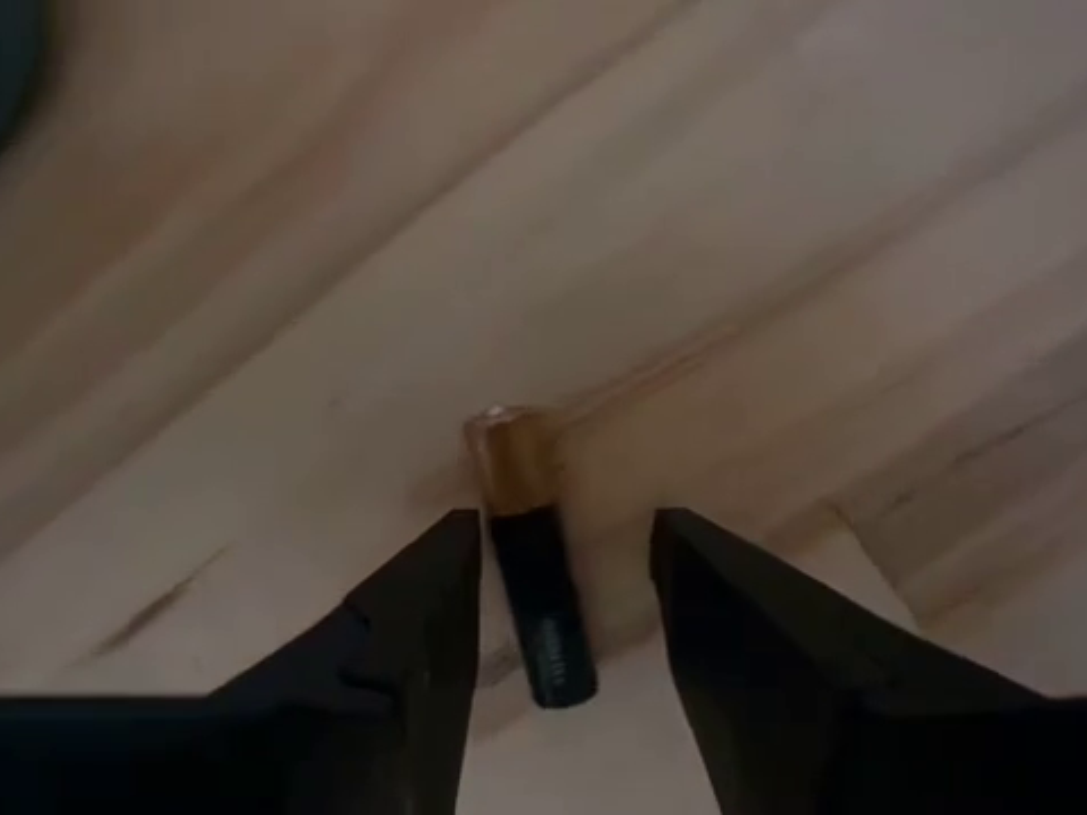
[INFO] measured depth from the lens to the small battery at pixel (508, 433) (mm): 101
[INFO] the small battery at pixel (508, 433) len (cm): 4.4
